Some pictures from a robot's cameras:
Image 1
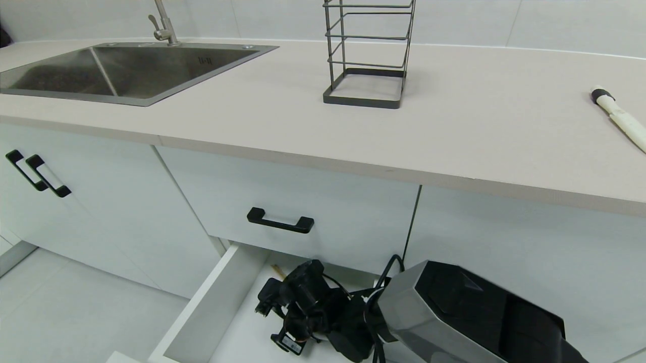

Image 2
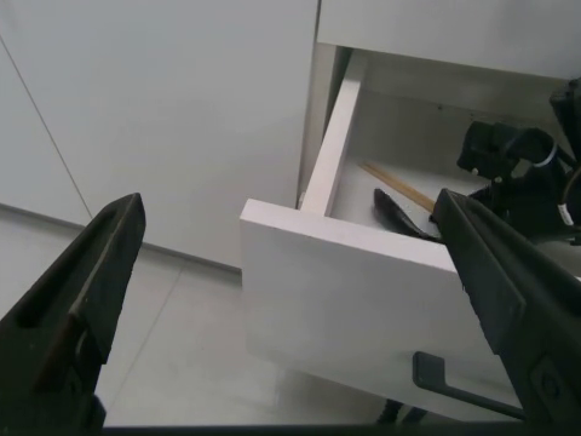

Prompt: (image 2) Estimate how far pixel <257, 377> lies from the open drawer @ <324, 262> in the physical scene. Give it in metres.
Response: 0.597 meters.

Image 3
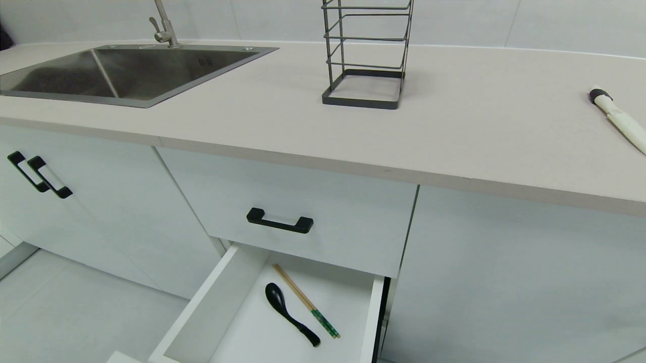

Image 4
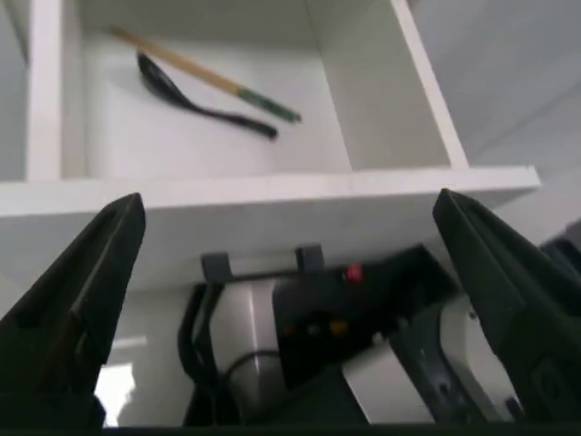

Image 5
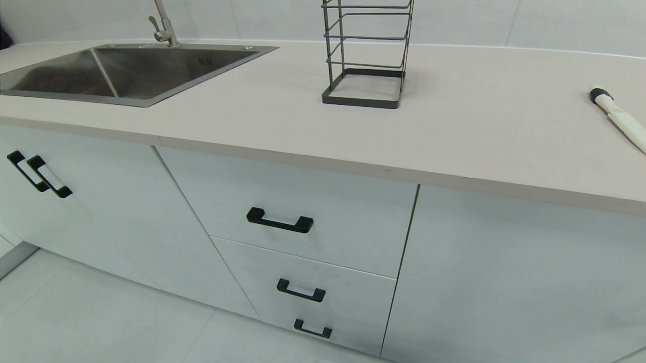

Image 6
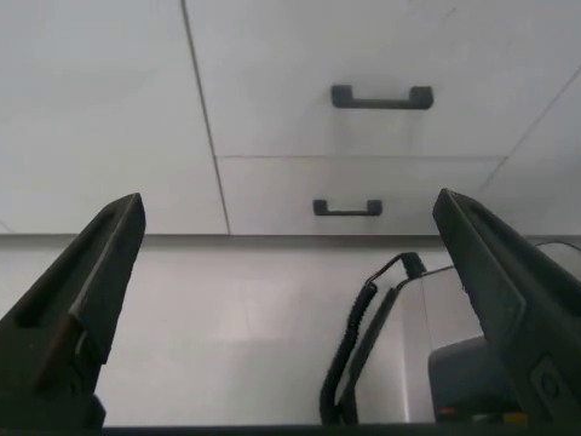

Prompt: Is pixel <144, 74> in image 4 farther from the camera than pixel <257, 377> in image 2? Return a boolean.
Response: False

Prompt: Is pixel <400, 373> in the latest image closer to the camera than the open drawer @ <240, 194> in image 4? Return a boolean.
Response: False

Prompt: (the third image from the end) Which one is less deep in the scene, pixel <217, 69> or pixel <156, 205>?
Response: Pixel <156, 205>.

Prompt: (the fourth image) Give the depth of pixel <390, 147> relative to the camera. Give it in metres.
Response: 0.424 meters.

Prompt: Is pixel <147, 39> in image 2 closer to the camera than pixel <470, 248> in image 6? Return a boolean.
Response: False

